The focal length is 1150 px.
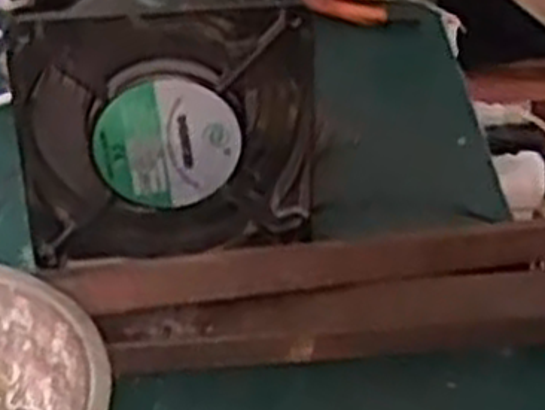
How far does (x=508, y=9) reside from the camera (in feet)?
3.956

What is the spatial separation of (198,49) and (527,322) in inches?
6.59

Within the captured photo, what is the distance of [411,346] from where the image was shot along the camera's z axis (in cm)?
45.0

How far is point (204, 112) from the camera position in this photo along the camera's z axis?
18.13 inches

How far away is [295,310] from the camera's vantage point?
0.449 metres

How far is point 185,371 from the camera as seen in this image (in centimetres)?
44.3

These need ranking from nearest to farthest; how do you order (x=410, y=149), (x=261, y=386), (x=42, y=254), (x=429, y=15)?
1. (x=261, y=386)
2. (x=42, y=254)
3. (x=410, y=149)
4. (x=429, y=15)

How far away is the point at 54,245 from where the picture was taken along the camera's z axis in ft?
1.607

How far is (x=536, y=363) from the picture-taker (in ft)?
1.481

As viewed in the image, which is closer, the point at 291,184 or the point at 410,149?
the point at 291,184

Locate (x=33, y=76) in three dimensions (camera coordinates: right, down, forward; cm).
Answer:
(-9.4, -5.1, 45.1)

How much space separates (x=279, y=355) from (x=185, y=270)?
0.049 metres

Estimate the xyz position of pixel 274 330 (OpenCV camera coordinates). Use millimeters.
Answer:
(1, 47, 444)

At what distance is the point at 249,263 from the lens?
460 millimetres

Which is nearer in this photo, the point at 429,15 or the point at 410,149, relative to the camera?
the point at 410,149

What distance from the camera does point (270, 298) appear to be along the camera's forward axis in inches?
17.79

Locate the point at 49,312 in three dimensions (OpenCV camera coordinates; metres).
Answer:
(-0.080, 0.038, 0.415)

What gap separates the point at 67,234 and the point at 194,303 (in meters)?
0.076

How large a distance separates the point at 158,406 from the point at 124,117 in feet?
0.374

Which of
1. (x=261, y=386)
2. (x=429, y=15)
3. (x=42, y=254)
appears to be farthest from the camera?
(x=429, y=15)

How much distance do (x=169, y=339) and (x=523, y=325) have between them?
13.7 centimetres

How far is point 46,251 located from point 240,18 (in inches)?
5.19

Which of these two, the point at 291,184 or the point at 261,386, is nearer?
the point at 261,386
